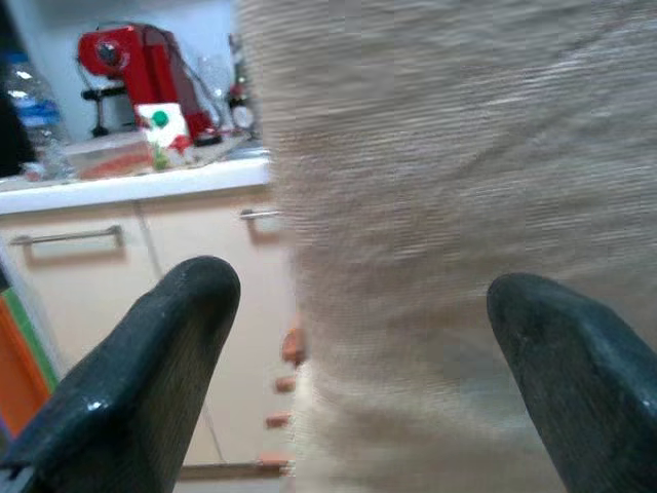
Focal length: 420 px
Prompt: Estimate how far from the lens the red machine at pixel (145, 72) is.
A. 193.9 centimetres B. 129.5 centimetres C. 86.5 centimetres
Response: C

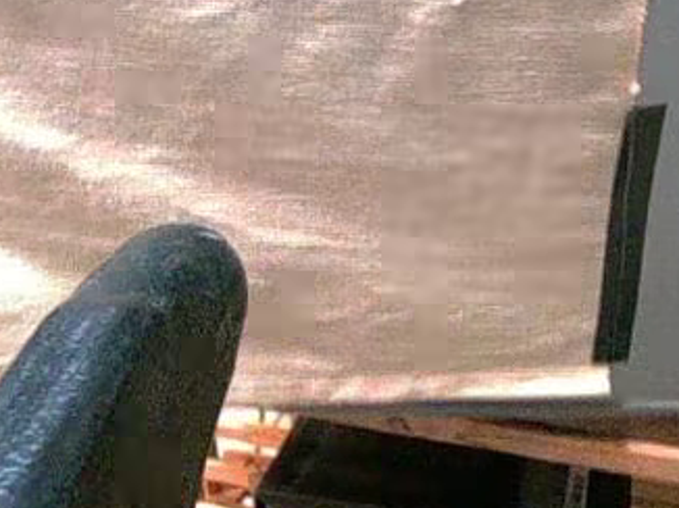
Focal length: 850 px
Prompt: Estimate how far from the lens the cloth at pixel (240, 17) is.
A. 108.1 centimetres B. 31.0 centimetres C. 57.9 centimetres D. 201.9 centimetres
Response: B

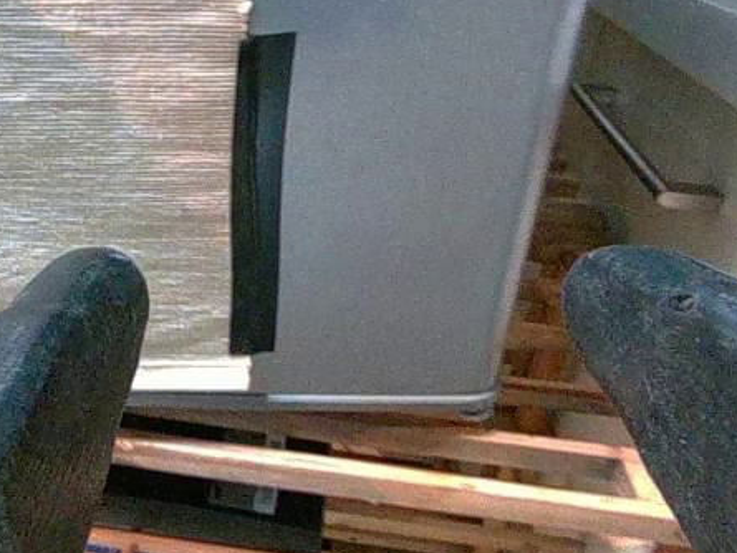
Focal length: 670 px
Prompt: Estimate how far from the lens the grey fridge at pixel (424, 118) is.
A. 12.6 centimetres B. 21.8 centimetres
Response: B

